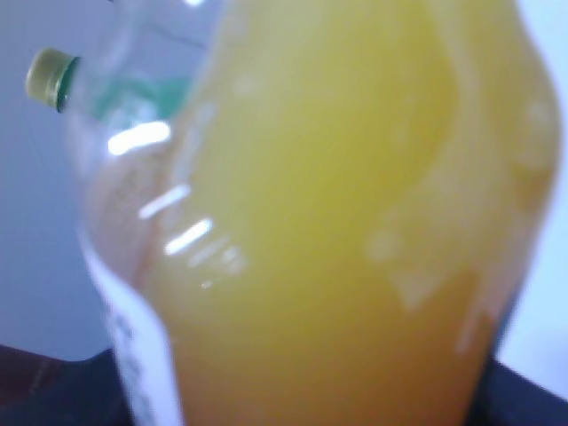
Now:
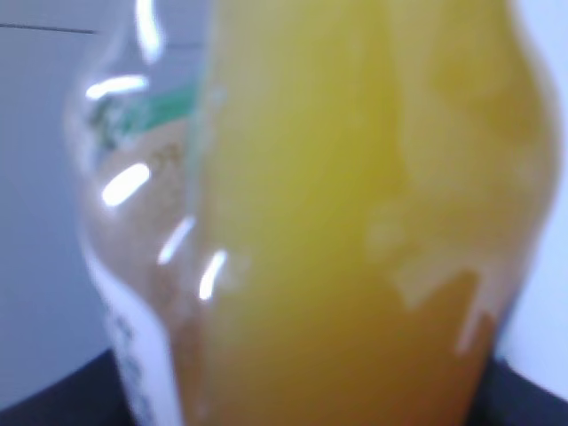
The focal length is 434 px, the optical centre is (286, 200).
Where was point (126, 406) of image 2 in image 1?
on the gripper
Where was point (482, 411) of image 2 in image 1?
on the gripper
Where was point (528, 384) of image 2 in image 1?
on the gripper
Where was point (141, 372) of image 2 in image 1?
on the gripper
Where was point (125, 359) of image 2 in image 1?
on the gripper
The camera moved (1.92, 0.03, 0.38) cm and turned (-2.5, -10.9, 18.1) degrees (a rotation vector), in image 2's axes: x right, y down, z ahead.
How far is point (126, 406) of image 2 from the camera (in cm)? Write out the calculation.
Match in image 1: it moves with the camera, so can't triangulate
Estimated depth ≈ 6.7 cm
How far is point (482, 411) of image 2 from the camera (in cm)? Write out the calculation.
Match in image 1: it moves with the camera, so can't triangulate
Estimated depth ≈ 6.4 cm
